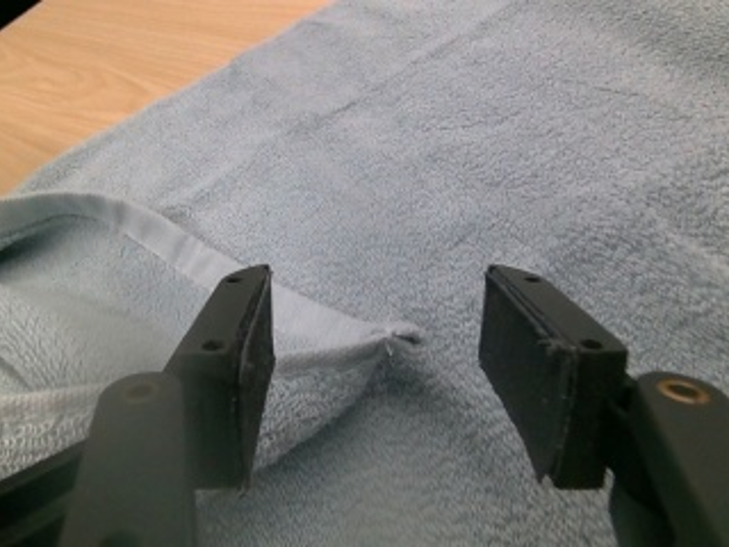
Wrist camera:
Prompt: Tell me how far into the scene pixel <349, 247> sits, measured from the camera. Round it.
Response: Approximately 8 in.

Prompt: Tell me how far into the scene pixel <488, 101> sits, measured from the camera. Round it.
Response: Approximately 9 in.

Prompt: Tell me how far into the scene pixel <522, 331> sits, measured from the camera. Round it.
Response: Approximately 3 in.

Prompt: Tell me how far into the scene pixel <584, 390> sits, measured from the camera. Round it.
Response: Approximately 3 in.

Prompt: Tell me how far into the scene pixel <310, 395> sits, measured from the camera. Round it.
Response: Approximately 6 in.

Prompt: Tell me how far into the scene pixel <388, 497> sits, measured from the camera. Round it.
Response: Approximately 6 in.

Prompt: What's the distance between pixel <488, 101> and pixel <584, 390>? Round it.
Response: Approximately 7 in.

